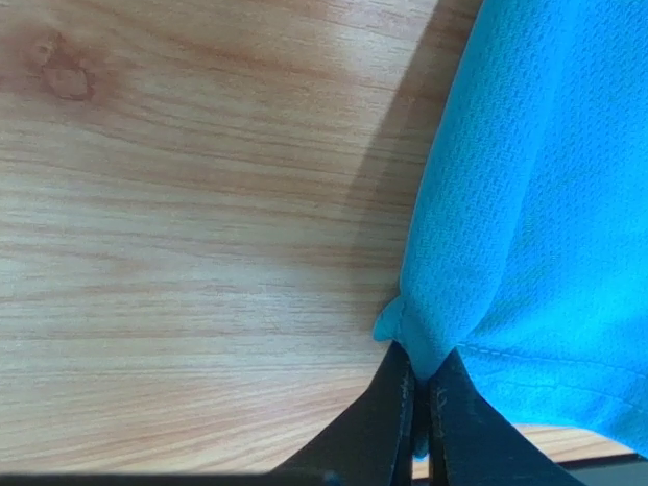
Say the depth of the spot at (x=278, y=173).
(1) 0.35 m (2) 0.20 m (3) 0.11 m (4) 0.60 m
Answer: (3)
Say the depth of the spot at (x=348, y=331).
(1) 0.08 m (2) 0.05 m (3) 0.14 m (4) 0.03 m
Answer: (3)
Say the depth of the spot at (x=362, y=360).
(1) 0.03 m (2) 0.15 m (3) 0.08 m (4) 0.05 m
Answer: (2)
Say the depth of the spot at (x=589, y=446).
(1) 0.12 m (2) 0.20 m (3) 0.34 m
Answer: (2)
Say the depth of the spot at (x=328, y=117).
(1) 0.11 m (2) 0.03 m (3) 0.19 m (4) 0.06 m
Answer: (1)
